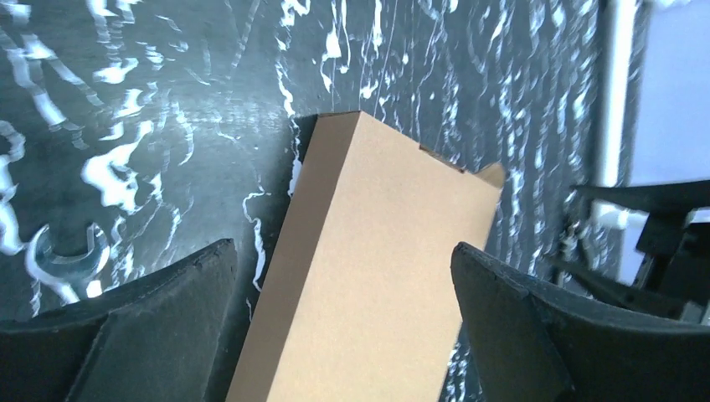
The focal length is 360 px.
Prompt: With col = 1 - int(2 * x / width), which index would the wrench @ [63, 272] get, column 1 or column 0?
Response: column 1

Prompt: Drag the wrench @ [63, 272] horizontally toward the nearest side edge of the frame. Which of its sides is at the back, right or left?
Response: right

